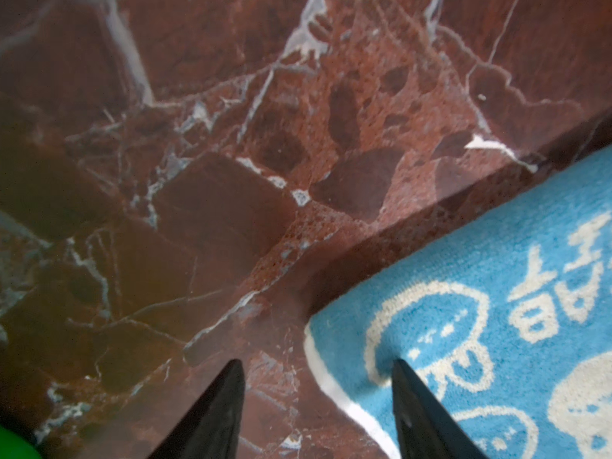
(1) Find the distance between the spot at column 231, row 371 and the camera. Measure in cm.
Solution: 8.7 cm
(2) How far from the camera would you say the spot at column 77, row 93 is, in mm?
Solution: 85 mm
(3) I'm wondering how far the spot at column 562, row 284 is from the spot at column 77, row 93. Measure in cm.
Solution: 17.4 cm
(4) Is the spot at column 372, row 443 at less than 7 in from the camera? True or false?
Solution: true
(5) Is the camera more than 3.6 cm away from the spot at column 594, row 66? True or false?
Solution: true
